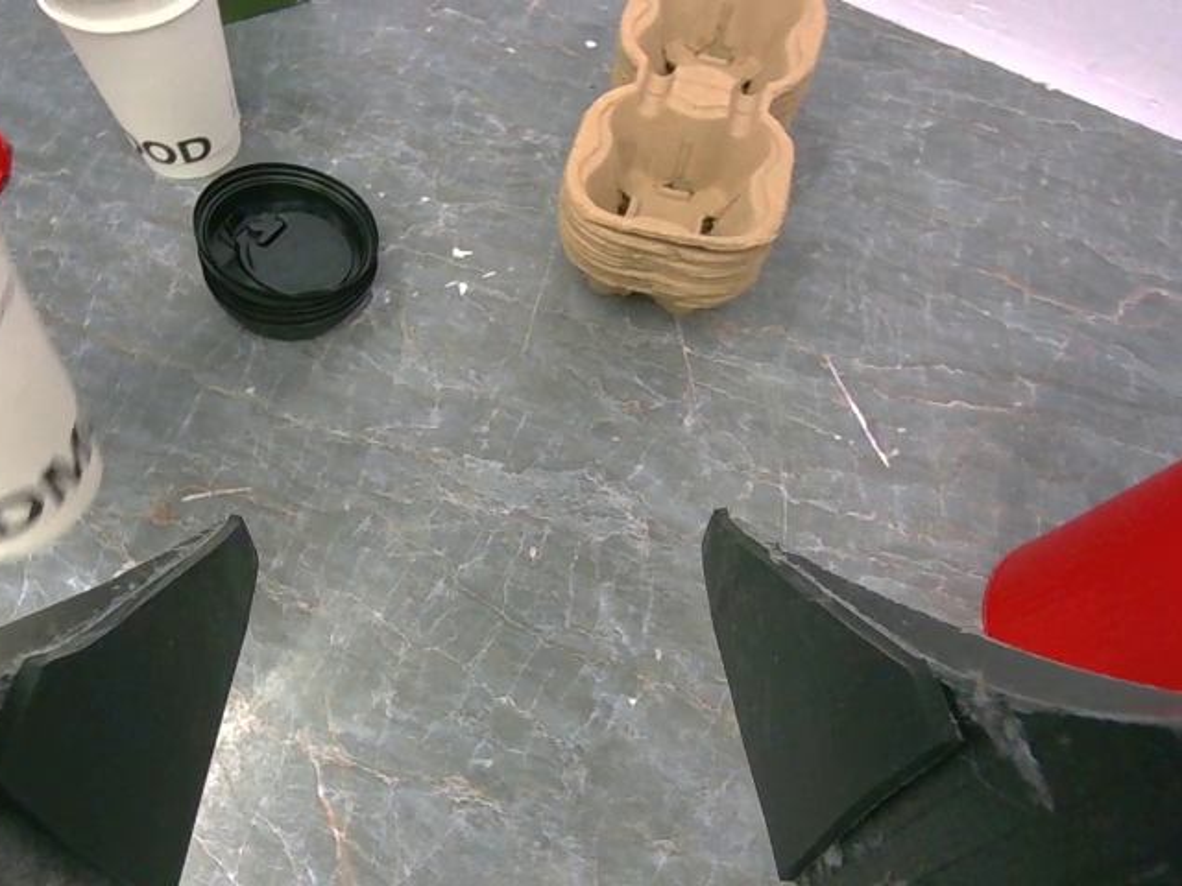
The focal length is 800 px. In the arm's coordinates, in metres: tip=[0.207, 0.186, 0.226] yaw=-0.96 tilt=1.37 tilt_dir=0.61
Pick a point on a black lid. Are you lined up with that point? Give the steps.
Black lid: at (285, 222)
Spot straight below the gripper: (476, 722)
Gap right in the picture ≈ -0.103 m
Gap up in the picture ≈ 0.248 m
Picture right, in the arm's axes = (cos(yaw), sin(yaw)) = (cos(-0.96), sin(-0.96)) = (0.574, -0.819)
Picture up, in the arm's axes = (-sin(yaw), cos(yaw)) = (0.819, 0.574)
Move = gap right · picture right + gap up · picture up = -0.103 · (0.574, -0.819) + 0.248 · (0.819, 0.574) = (0.144, 0.227) m
Goal = tip + move = (0.207, 0.186) + (0.144, 0.227) = (0.351, 0.413) m
Distance to move = √(0.144² + 0.227²) = 0.269 m
Lined up (within 0.02 m)? 0.269 ≥ 0.02, so no
